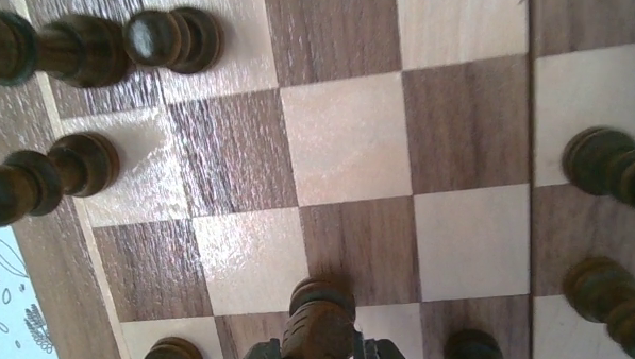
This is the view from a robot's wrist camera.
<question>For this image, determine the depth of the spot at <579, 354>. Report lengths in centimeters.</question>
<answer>Roughly 12.3 centimeters</answer>
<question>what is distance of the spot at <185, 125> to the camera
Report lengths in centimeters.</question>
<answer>Roughly 11.8 centimeters</answer>
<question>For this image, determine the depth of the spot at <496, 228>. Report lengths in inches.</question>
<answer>Roughly 4.6 inches</answer>
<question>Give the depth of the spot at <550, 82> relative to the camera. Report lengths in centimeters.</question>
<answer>Roughly 10.6 centimeters</answer>
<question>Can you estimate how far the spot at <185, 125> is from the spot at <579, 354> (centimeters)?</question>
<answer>Roughly 12.3 centimeters</answer>
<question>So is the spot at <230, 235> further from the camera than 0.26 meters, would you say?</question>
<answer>No</answer>
